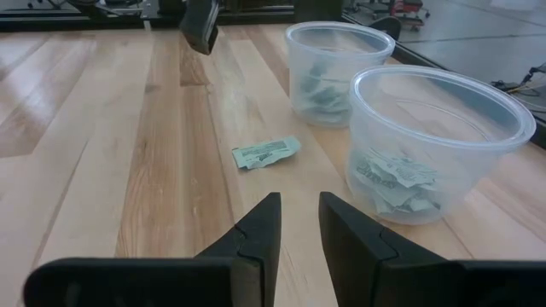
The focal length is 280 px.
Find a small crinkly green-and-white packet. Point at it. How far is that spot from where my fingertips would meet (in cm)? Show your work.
Where the fingertips would meet: at (301, 202), depth ~ 10.9 cm
Small crinkly green-and-white packet: at (257, 156), depth ~ 26.0 cm
Forward = object depth - fingertip depth = 26.0 - 10.9 = 15.1 cm
Right of the fingertips ~ -2.6 cm
Down from the fingertips ~ -1.7 cm
Distance = sqrt(forward**2 + right**2 + down**2) = sqrt(15.1**2 + (-2.6)**2 + (-1.7)**2) = 15.4 cm
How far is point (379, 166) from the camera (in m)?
0.186
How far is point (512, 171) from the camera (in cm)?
26.4
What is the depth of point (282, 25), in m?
0.628
